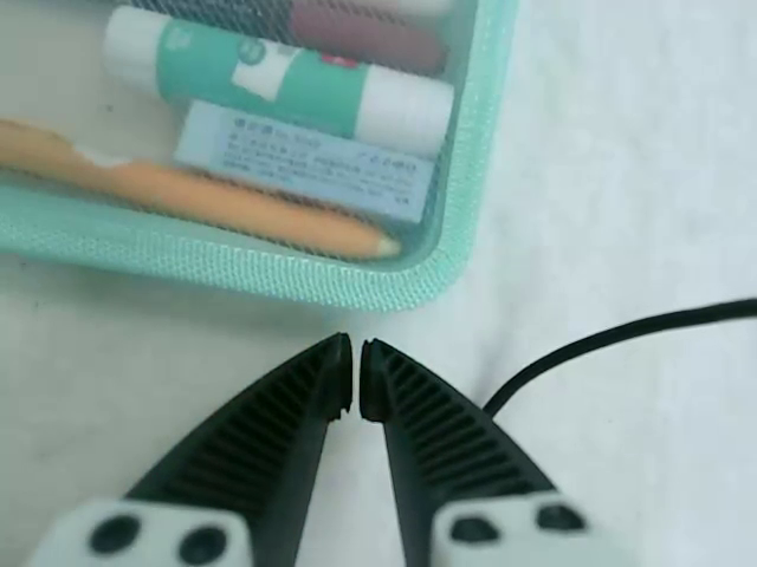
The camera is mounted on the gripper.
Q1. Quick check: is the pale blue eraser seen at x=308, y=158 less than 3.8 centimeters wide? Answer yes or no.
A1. yes

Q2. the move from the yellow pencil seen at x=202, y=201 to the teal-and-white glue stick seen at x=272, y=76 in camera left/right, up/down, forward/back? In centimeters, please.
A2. right by 2.0 centimeters; up by 3.8 centimeters; forward by 0.2 centimeters

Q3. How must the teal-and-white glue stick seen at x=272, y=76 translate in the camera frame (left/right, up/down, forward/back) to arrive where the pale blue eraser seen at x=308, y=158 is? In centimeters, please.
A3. right by 1.0 centimeters; down by 2.4 centimeters; forward by 0.5 centimeters

